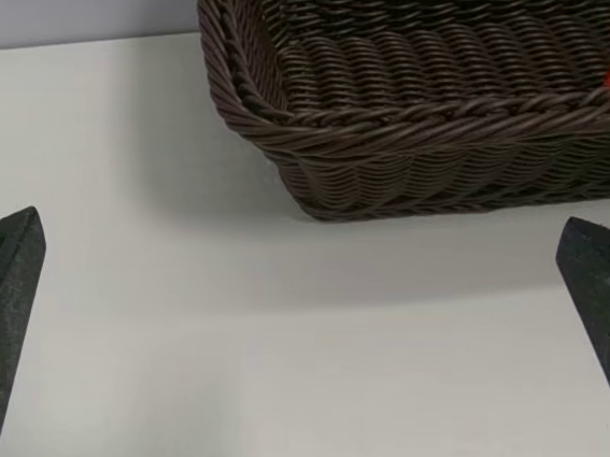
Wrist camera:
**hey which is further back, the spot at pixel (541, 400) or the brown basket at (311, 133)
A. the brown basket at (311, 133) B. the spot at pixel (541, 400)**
B. the spot at pixel (541, 400)

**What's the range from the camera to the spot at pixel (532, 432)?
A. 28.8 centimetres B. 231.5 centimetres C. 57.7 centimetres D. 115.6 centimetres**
A. 28.8 centimetres

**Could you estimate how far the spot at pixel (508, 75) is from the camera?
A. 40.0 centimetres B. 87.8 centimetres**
A. 40.0 centimetres

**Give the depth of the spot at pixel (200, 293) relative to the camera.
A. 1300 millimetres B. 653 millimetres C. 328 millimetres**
C. 328 millimetres

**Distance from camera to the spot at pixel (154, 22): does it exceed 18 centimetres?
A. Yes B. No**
A. Yes

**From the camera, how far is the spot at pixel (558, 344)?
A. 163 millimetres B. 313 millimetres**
B. 313 millimetres

